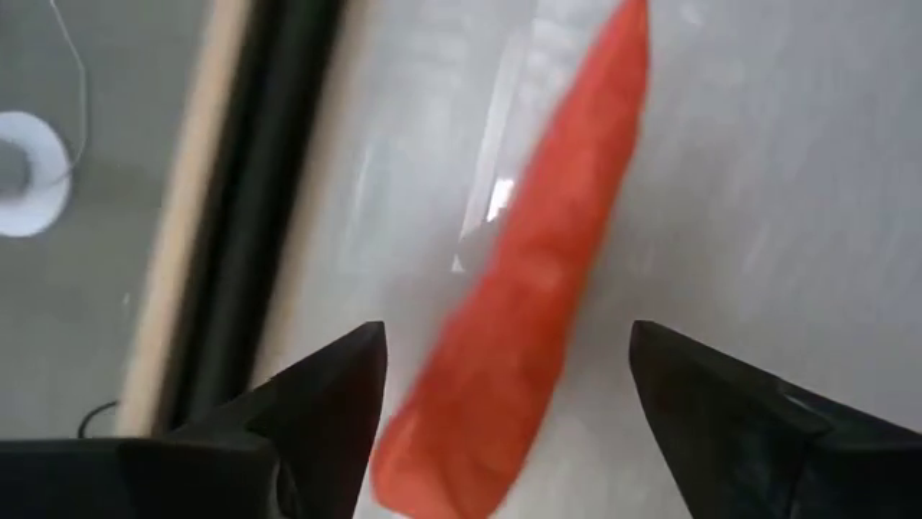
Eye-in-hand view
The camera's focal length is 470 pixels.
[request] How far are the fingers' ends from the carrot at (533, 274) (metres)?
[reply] I'd put it at 0.02 metres.
